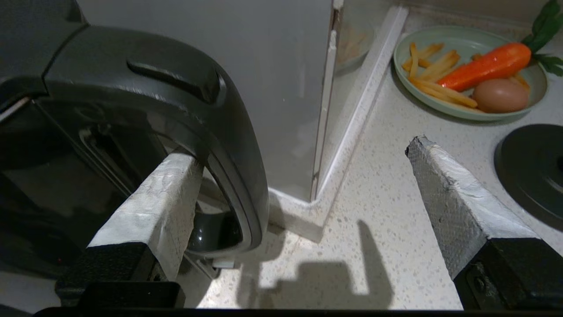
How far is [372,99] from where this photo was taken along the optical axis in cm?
34.2

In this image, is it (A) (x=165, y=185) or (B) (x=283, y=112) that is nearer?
(A) (x=165, y=185)

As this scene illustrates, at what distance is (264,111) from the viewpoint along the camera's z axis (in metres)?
0.18

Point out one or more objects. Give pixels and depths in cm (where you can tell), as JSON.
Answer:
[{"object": "kettle", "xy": [145, 110]}, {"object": "upright wall panel", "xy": [282, 79], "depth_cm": 15.8}, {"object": "handle", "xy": [210, 132]}]

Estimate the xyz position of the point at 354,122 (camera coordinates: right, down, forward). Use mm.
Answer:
(81, -44, 317)

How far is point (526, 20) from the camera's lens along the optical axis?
16.37 inches

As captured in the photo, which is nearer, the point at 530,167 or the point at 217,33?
the point at 217,33

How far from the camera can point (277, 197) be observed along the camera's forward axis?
0.26 metres

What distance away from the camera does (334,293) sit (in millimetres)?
253

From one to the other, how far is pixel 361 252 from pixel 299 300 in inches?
2.92

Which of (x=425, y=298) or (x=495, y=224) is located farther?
(x=425, y=298)

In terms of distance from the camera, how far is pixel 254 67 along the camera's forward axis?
159 mm

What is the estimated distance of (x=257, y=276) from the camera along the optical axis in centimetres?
26.2

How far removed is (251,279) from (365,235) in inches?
4.66

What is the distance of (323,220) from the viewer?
9.89 inches

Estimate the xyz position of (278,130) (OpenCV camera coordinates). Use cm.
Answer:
(-0.2, -2.2, 19.5)

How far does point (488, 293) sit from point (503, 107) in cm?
36.1

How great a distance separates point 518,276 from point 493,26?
20.40 inches
